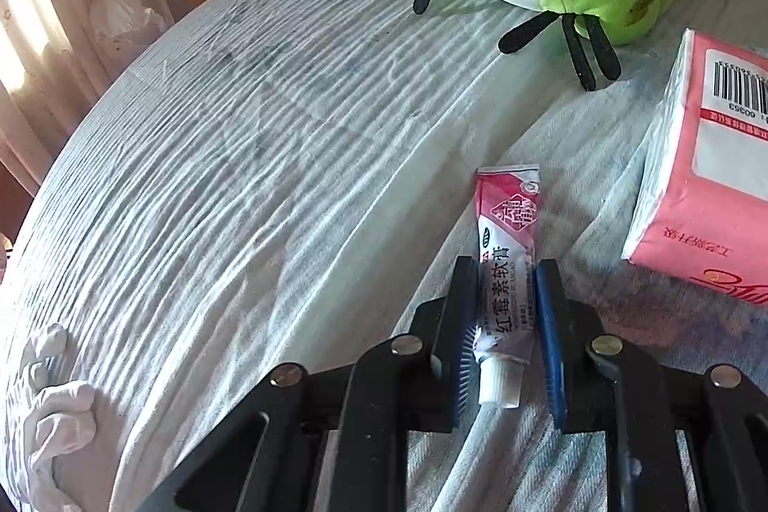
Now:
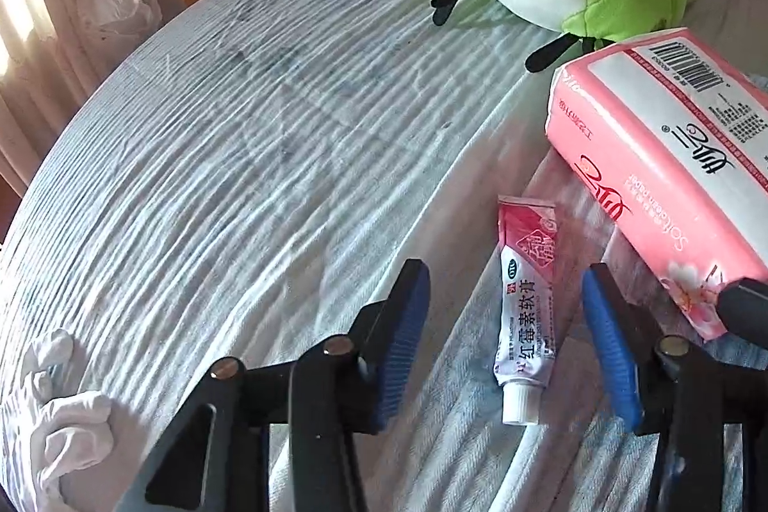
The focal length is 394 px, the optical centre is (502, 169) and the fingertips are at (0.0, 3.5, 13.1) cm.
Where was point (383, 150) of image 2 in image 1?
[350, 143]
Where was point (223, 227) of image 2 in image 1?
[197, 224]
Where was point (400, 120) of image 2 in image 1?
[370, 111]
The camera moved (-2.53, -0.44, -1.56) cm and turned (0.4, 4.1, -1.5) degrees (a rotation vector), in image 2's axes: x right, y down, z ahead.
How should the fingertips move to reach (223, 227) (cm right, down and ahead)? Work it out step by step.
In image 1: (197, 224)
Lens distortion: too large to triangulate
Depth ~ 15.1 cm
Right of the camera ~ -13.3 cm
Down from the camera ~ 2.8 cm
From the fingertips = (right, down, depth) - fingertips = (-13.3, 2.8, 15.1) - (0.0, 3.5, 13.1) = (-13.3, -0.7, 2.0) cm
Is that point where the fingertips would close? no
